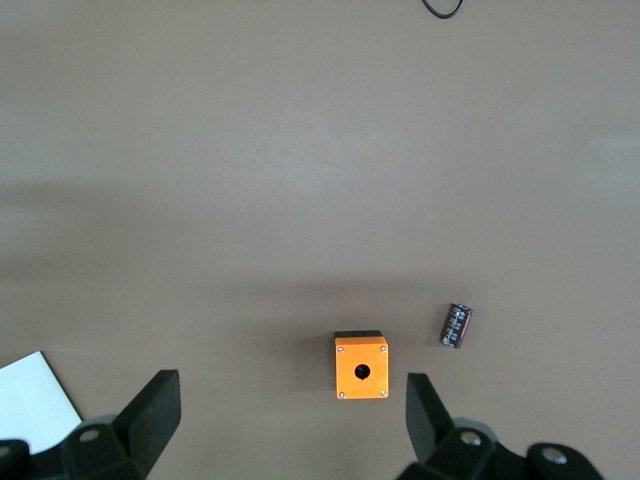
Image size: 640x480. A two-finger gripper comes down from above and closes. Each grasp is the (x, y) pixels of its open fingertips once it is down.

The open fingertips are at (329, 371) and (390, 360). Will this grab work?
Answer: Yes

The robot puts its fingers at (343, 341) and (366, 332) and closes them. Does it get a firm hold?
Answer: No

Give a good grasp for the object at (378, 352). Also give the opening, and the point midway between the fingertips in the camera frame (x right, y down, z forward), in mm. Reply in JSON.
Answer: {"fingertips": [[328, 363], [390, 361]], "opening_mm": 90, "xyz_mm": [54, 177, 565]}

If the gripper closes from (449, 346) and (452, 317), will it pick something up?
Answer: No

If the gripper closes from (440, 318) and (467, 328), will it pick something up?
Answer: Yes

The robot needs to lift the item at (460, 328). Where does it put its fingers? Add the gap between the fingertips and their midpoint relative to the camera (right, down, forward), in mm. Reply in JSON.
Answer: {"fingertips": [[449, 350], [459, 296]], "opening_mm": 85, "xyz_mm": [200, 125, 586]}

